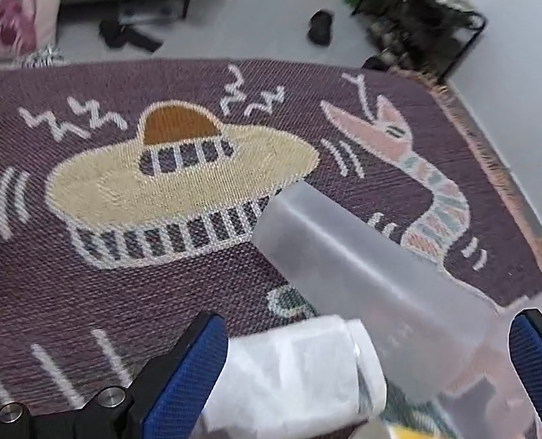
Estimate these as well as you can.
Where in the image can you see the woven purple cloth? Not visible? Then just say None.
38,281
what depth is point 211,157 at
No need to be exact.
313 mm
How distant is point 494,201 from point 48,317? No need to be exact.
432 mm
